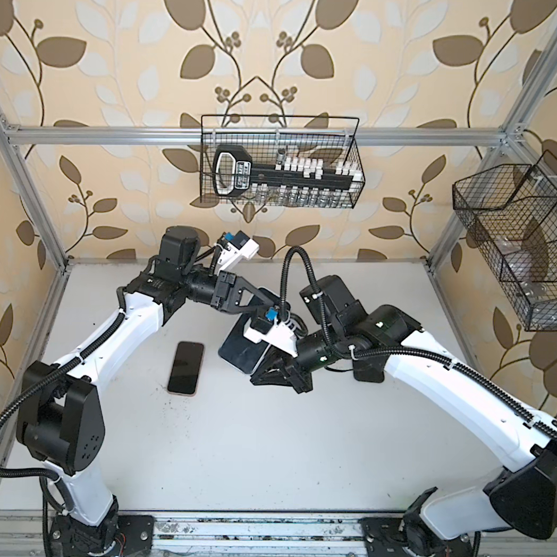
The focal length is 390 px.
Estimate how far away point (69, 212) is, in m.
1.124
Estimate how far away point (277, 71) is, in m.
0.838
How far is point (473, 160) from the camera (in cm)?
99.2
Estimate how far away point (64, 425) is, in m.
0.467
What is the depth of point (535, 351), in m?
0.876
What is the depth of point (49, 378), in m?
0.454
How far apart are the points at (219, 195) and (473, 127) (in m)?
0.627
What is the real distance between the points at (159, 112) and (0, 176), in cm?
42.9
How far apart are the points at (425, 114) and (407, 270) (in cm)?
45.8
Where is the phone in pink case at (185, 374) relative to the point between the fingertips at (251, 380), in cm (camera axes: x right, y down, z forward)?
-14.5, 4.0, 27.5
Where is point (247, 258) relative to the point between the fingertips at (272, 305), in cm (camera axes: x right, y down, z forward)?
-4.3, -8.6, 1.6
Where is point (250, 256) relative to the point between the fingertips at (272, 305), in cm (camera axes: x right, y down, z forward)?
-3.7, -8.9, 1.7
